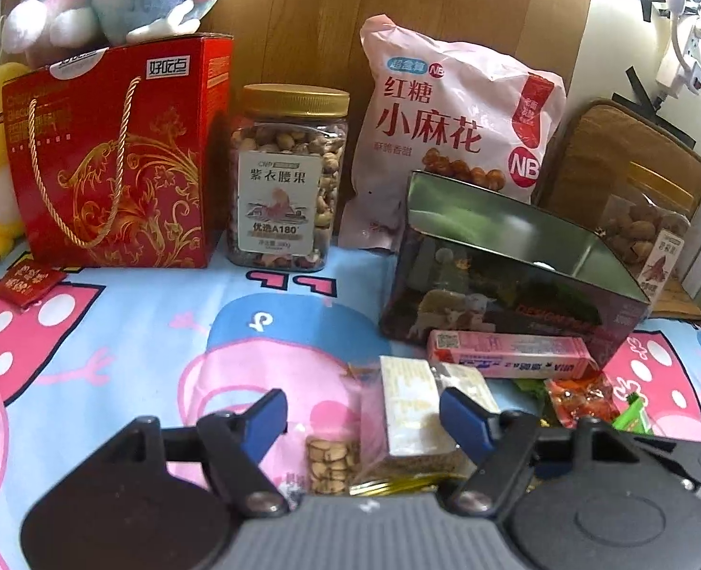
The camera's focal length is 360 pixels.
which nearer the gold-lidded nut jar located at (289, 175) vs the dark open tin box located at (517, 276) - the dark open tin box
the red gift box located at (117, 171) → point (572, 218) length - 20.5 inches
camera-to-pink carton located at (508, 360) distance - 8.5 inches
the nut packet located at (331, 457)-to-big pink snack bag located at (455, 127) depth gap - 5.2 inches
camera-to-red gift box located at (117, 171) distance - 8.1 inches
farther one between the cream label located at (418, 416) and point (292, 419) - point (292, 419)
